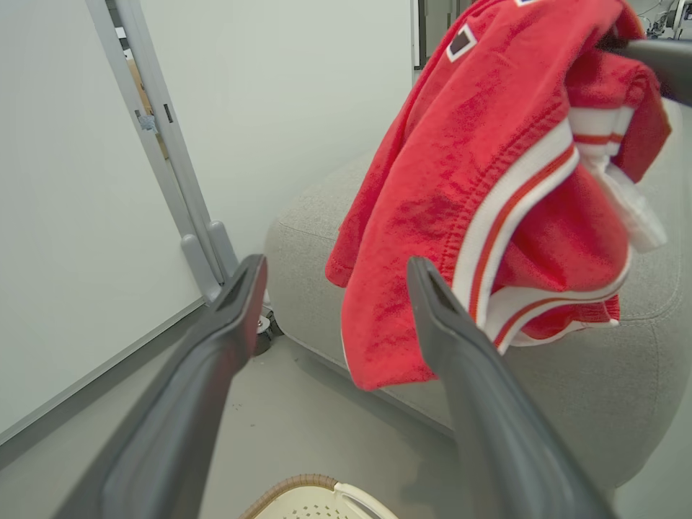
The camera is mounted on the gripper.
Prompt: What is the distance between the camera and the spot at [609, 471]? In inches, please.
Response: about 14.9 in

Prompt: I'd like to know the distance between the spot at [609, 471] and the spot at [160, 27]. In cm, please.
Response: about 98.2 cm

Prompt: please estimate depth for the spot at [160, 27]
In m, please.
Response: about 0.657 m

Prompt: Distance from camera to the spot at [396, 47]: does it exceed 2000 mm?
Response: no

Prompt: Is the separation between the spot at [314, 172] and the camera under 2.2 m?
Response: yes

